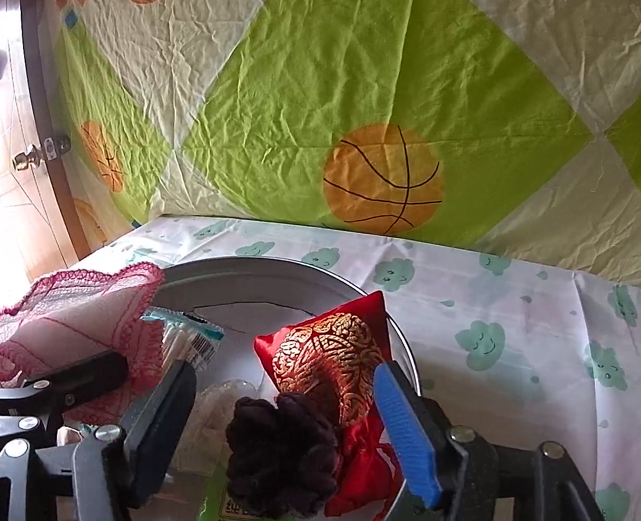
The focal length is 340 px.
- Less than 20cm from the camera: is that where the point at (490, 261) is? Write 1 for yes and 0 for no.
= 0
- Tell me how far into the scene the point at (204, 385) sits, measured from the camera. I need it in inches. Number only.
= 8.9
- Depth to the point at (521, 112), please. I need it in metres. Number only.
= 0.265
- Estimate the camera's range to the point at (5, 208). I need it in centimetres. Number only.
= 83.3
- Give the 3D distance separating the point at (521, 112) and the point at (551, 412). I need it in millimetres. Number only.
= 265
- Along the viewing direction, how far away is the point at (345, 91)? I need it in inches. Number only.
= 13.0
